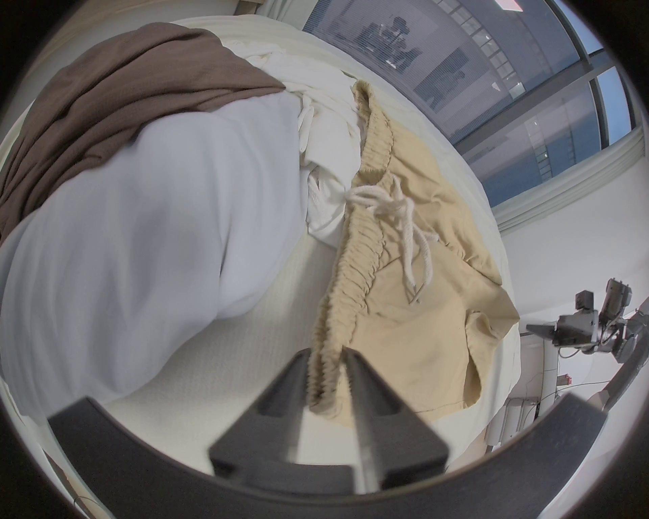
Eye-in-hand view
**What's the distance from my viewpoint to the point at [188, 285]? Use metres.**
The point at [188, 285] sits about 0.06 metres away.

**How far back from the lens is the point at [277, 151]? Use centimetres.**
The camera is 11 centimetres from the point at [277, 151].

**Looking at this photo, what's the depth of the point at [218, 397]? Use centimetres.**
Approximately 7 centimetres.

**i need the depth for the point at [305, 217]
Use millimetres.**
Approximately 127 millimetres.

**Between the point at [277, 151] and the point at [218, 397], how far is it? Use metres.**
Estimated: 0.15 metres.

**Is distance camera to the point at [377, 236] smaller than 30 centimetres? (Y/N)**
Y

